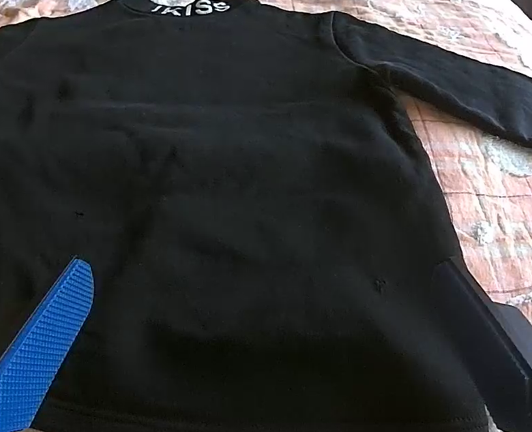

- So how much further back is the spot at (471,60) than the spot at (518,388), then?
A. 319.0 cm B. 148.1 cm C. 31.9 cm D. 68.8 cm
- C. 31.9 cm
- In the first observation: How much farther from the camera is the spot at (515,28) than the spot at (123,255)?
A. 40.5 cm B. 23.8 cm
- B. 23.8 cm
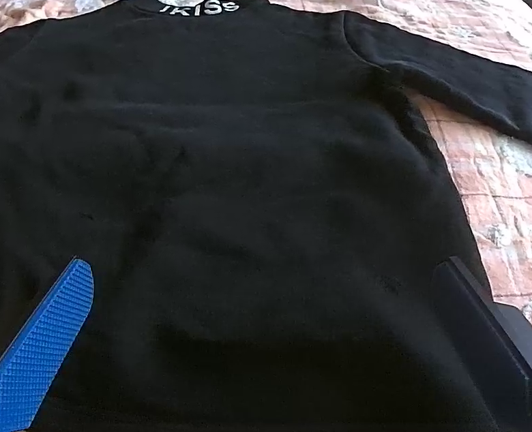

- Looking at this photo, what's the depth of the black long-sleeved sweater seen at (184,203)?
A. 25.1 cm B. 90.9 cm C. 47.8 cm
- A. 25.1 cm
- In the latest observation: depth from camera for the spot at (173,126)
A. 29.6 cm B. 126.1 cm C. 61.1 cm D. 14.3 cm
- A. 29.6 cm
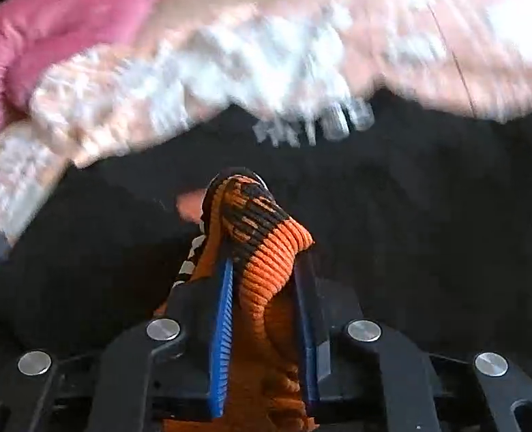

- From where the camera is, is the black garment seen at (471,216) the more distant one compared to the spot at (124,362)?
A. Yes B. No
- A. Yes
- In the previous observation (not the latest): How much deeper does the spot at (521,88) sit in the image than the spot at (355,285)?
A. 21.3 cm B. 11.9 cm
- B. 11.9 cm
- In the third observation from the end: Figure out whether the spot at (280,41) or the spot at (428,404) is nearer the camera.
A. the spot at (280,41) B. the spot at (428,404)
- B. the spot at (428,404)
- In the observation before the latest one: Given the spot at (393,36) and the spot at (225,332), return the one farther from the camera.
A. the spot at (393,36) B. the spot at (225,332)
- A. the spot at (393,36)
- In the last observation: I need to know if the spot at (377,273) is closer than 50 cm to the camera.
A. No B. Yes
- B. Yes
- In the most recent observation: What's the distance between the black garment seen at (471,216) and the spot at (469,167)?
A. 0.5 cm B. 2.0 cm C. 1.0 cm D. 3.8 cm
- D. 3.8 cm
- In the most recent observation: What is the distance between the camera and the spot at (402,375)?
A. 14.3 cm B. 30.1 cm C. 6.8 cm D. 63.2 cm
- C. 6.8 cm
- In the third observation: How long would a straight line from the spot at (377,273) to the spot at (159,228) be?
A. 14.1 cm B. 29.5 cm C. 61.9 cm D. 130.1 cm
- A. 14.1 cm
